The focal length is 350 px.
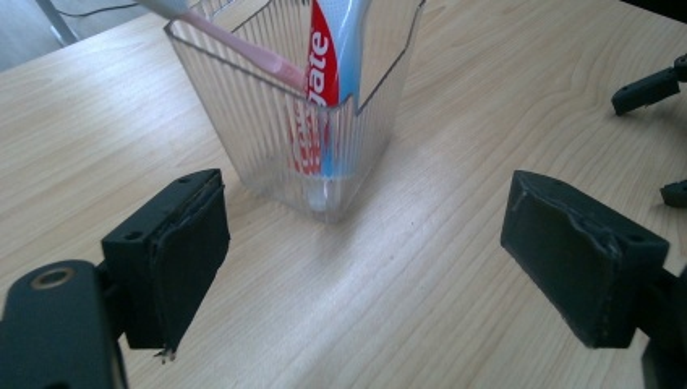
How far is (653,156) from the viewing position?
269 mm

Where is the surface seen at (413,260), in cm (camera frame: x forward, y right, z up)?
(22.0, 4.4, -4.1)

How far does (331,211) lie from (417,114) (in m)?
0.12

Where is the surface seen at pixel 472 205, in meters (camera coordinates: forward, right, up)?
(0.242, 0.089, -0.007)

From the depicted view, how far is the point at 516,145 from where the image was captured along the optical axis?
0.27 metres

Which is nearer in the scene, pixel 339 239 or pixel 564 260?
pixel 564 260

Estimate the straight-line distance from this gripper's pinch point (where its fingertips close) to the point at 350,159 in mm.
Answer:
91

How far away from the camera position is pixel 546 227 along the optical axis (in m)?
0.08

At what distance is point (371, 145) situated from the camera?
0.735ft

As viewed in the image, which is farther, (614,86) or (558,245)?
(614,86)

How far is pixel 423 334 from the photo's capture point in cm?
19.5

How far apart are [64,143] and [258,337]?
0.22 meters

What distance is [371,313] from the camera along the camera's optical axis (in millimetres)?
201

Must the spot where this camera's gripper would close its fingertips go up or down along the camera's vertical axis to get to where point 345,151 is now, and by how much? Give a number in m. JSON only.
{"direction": "up", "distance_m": 0.025}

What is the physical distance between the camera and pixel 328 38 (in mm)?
180

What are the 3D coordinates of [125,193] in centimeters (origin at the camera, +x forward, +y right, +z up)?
(24.5, -15.3, 0.1)

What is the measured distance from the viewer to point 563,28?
1.200 ft

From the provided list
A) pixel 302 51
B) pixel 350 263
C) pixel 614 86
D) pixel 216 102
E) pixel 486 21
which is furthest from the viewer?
pixel 486 21

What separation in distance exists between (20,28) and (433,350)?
1921 mm

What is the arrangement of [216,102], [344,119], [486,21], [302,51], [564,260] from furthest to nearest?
1. [486,21]
2. [302,51]
3. [216,102]
4. [344,119]
5. [564,260]

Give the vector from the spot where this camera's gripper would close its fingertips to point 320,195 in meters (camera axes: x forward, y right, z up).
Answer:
(0.103, -0.024, 0.002)

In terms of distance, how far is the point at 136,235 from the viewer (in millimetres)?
69

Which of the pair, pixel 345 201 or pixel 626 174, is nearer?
pixel 345 201

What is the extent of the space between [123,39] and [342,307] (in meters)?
0.34

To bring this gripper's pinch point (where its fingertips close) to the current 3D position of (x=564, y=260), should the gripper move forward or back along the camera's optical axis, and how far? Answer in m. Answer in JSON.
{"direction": "back", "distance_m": 0.033}

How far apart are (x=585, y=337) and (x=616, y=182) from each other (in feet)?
0.78

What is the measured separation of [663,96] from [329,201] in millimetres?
276
